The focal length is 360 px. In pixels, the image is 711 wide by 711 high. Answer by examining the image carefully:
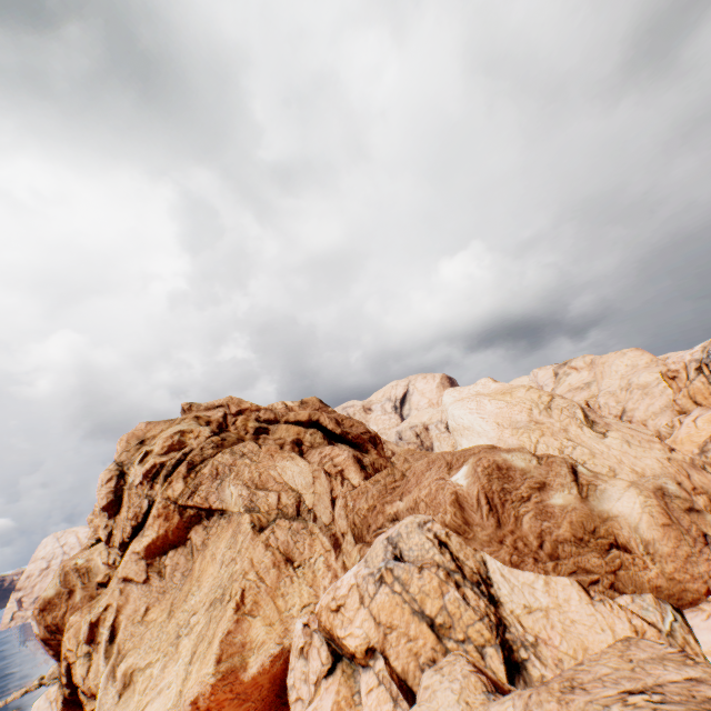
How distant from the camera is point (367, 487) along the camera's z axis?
112ft

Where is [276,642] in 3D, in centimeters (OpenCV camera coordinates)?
(-515, 1862, 2305)

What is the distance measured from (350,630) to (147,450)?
23.0 m

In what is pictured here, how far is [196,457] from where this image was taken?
3256 cm

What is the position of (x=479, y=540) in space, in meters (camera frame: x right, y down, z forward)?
(8.36, 12.48, 23.98)

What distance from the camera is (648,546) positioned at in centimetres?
2206

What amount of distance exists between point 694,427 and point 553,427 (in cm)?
2880

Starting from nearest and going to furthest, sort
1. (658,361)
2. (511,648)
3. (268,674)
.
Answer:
(511,648), (268,674), (658,361)

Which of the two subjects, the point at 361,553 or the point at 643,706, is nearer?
the point at 643,706

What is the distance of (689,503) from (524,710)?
2916 centimetres

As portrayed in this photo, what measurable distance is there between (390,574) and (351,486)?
45.2 ft

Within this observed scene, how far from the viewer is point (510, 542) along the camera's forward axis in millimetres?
23203

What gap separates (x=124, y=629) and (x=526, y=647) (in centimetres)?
2585

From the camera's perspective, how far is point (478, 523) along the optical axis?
24.2 meters

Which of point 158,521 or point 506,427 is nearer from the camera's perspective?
point 158,521

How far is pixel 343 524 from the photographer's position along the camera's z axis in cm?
3150

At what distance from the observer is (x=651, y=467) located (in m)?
28.3

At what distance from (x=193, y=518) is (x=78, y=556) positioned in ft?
63.6

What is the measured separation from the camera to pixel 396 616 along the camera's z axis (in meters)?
20.5

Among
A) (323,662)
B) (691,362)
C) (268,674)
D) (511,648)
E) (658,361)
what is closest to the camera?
(511,648)

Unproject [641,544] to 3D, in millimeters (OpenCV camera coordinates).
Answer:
(17816, 11797, 22141)

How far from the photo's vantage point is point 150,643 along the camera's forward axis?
23.5m
